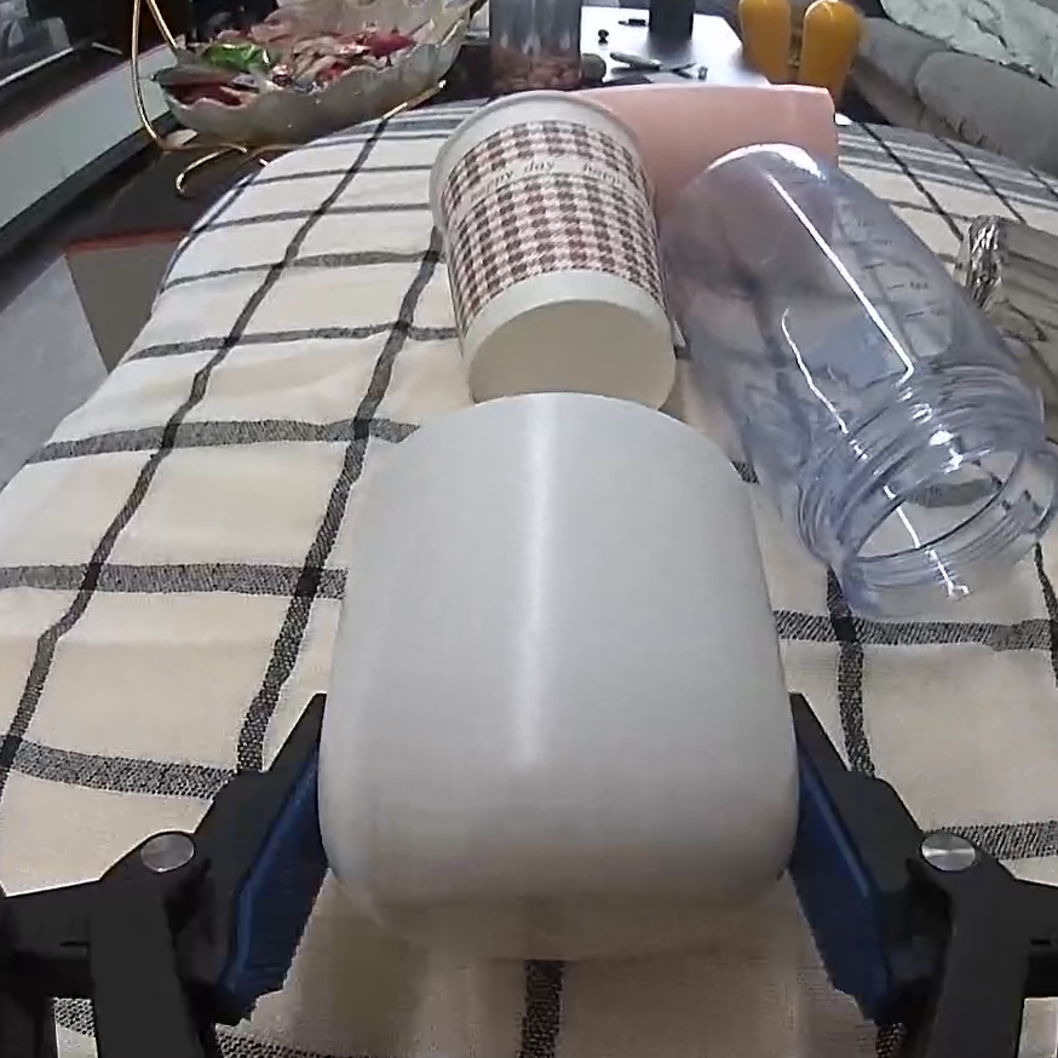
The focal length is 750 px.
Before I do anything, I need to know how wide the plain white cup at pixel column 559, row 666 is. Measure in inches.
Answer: About 2.3 in.
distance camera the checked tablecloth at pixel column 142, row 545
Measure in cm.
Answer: About 16.5 cm.
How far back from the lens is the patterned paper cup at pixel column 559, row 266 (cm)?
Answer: About 16.1 cm.
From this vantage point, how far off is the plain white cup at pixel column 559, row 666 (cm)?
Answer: About 8.2 cm.
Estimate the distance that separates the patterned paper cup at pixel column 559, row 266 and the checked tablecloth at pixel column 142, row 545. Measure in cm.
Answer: About 12.2 cm.
